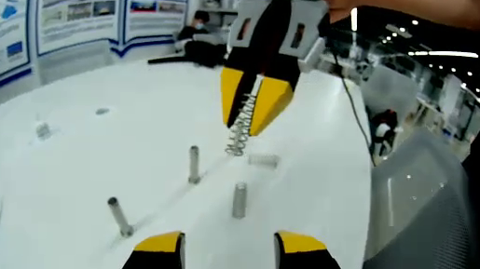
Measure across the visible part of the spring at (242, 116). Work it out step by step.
True size ~ 5.2 cm
Endpoints: (234, 155), (248, 94)
Size in pixels = sqrt((248 - 234)**2 + (155 - 94)**2) = 63 px
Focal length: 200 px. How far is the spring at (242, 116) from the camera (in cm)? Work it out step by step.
Depth = focal length * true size / size in pixels = 200 * 5.2 / 63 = 16.5 cm
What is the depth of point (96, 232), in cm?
17.8
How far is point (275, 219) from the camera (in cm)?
23.6
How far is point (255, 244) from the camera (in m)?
0.202
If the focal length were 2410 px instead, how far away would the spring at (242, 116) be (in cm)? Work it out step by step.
Depth = focal length * true size / size in pixels = 2410 * 5.2 / 63 = 198.9 cm
